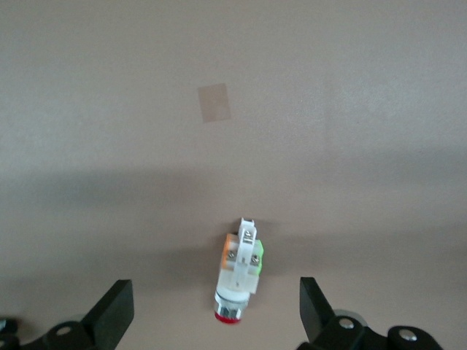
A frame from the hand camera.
Query: Should the hand be moved left or right to match up with the red button at pixel (240,271)?
a: right
b: left
Result: a
Query: Would the gripper still be short of the red button at pixel (240,271) after advancing 26 mm in the direction it points?
a: Yes
b: No
Result: a
